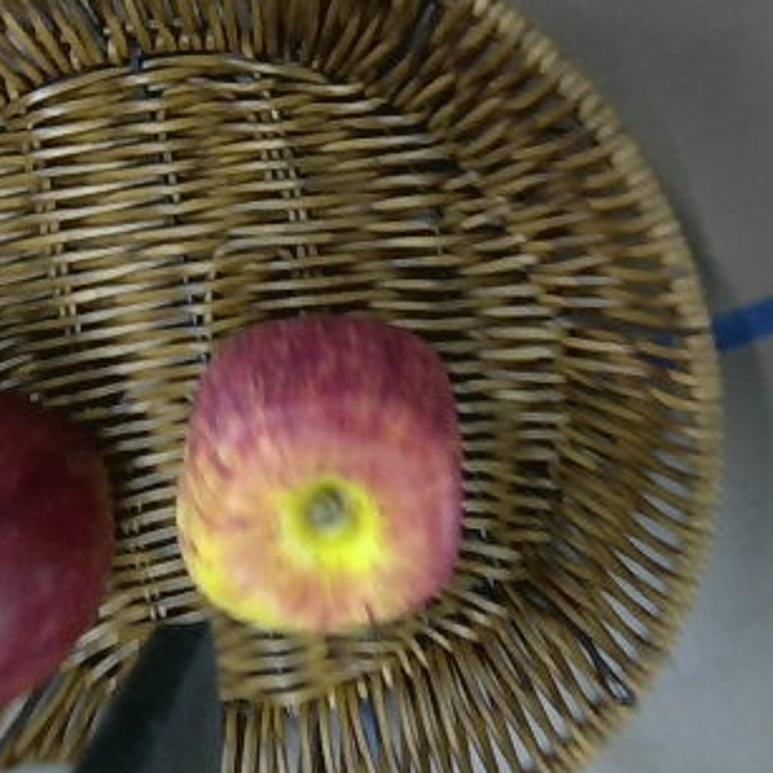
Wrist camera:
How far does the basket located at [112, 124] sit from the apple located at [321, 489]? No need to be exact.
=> 11 centimetres
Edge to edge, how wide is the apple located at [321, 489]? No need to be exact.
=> 6 centimetres
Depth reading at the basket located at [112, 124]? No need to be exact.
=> 29 centimetres
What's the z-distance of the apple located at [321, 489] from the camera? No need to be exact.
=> 24 centimetres
